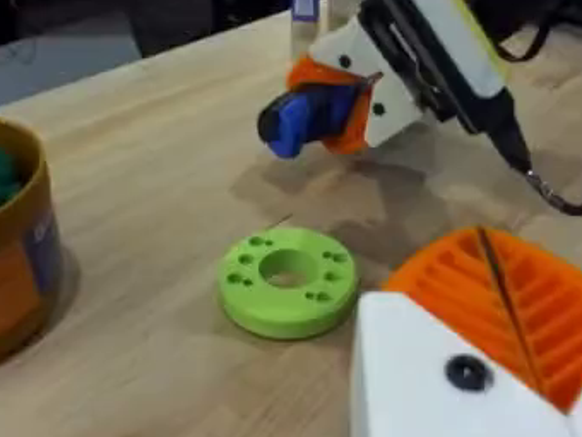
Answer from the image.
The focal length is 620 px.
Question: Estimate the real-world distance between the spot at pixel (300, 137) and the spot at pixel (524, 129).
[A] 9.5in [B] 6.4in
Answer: [A] 9.5in

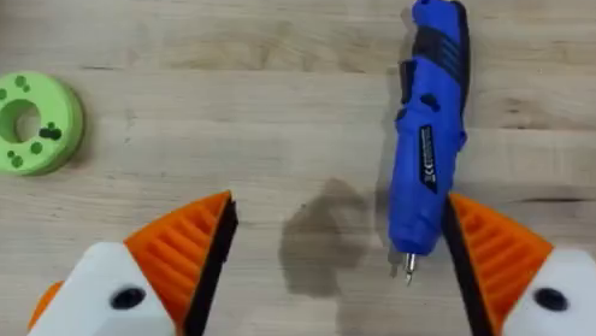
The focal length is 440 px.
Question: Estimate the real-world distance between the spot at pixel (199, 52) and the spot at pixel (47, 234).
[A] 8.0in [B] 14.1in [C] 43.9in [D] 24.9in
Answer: [A] 8.0in

